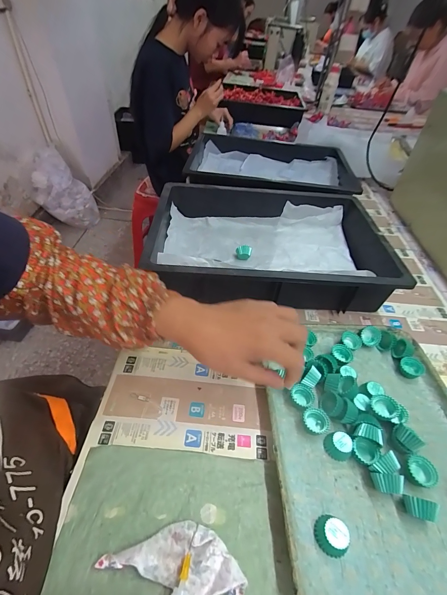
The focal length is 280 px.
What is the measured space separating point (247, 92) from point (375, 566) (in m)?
1.724

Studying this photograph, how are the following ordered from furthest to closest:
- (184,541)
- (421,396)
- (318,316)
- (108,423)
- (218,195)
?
(218,195) → (318,316) → (421,396) → (108,423) → (184,541)

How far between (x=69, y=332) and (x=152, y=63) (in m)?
1.000

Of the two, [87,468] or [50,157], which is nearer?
[87,468]

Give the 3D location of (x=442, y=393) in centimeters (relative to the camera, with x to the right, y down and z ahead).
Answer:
(31.2, 13.7, 40.5)

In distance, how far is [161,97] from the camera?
1002 mm

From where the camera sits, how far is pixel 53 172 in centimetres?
171.4

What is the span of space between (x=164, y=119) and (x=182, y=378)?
101.2 cm

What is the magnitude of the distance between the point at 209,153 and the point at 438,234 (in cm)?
74.5

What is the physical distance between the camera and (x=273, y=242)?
649 millimetres

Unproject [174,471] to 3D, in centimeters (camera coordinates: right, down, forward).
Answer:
(-5.5, 19.6, 31.9)

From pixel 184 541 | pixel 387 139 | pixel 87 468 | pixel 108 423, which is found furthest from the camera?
pixel 387 139

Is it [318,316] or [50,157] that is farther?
[50,157]

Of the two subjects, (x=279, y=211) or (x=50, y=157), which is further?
(x=50, y=157)

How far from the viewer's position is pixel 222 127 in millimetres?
1115

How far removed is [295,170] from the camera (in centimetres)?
94.1

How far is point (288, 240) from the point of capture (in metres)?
0.656

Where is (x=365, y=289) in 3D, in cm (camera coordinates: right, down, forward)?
(23.1, -1.4, 46.2)

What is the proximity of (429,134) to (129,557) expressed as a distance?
3.367ft

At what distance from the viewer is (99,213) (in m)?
2.084

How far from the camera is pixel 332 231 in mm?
704

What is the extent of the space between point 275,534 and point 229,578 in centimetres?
6.0

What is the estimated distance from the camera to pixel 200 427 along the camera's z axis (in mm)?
356
